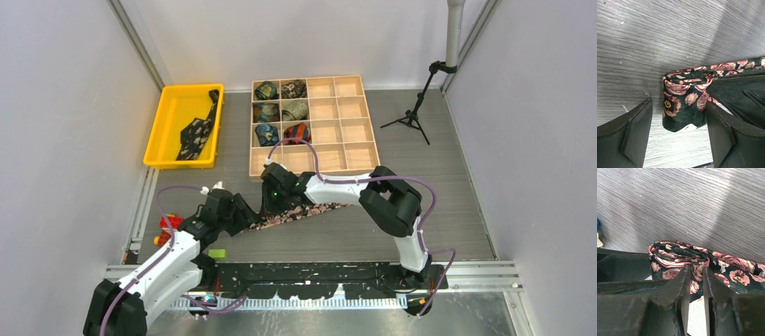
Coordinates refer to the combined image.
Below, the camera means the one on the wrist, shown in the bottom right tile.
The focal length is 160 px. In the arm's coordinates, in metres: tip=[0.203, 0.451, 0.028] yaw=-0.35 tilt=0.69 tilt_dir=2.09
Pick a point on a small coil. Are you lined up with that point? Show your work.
Small coil: pixel (675, 252)
Going straight down, the gripper lands at: (696, 269)
Offset right in the image ≈ -0.024 m
Offset up in the image ≈ 0.013 m
Image right, in the arm's axes = (cos(yaw), sin(yaw)) = (cos(-0.35), sin(-0.35)) = (0.939, -0.343)
Image up, in the arm's axes = (-sin(yaw), cos(yaw)) = (0.343, 0.939)
Move = offset right × image right + offset up × image up = -0.024 × (0.939, -0.343) + 0.013 × (0.343, 0.939) = (-0.018, 0.020) m
New position = tip + move = (0.203, 0.451) + (-0.018, 0.020) = (0.185, 0.471) m
Distance to move = √((-0.018)² + 0.020²) = 0.027 m
Lined up (within 0.02 m)? 0.027 ≥ 0.02, so no
